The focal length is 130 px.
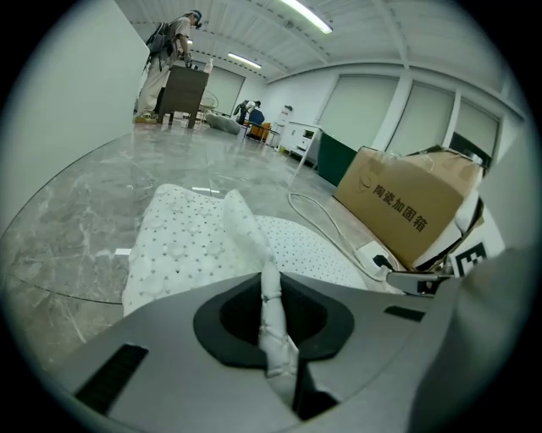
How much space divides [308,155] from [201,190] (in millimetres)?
2450

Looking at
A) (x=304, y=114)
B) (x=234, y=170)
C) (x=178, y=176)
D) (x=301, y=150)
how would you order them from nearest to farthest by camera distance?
(x=178, y=176)
(x=234, y=170)
(x=301, y=150)
(x=304, y=114)

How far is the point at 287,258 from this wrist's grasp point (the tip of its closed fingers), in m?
0.129

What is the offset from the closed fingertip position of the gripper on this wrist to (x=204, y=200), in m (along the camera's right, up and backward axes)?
(-0.126, 0.075, -0.109)

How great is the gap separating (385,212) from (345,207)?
0.931 feet

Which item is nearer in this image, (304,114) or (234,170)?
(234,170)

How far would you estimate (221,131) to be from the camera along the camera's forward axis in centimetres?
245.2

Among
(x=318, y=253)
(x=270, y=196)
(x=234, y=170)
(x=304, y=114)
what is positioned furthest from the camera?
(x=304, y=114)

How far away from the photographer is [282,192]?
53.4 centimetres

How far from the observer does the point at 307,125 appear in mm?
2154

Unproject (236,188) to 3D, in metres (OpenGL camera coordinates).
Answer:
(-0.105, 0.079, -0.402)

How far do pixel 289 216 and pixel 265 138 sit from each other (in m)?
4.052

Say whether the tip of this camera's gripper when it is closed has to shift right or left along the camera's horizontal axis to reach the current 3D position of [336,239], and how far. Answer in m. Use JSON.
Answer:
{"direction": "right", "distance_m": 0.208}

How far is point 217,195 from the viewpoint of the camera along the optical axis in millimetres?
320

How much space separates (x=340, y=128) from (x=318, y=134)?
0.690m

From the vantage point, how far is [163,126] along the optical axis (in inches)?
38.55

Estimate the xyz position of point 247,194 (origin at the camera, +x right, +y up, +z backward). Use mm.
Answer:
(-67, 56, -393)

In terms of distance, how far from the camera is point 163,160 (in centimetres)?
36.7

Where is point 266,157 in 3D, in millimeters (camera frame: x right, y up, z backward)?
(-30, 551, -1219)

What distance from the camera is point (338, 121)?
2.227 metres

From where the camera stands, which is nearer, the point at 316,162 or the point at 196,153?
the point at 196,153

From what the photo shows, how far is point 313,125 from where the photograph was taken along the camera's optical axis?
2.040 meters

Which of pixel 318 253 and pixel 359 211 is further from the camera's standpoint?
pixel 359 211

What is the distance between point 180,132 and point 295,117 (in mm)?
3310

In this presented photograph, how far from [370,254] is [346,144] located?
2.664m

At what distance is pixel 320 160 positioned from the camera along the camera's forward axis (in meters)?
1.791

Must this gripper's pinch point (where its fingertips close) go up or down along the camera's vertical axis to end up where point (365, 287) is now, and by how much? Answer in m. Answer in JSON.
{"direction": "down", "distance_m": 0.126}
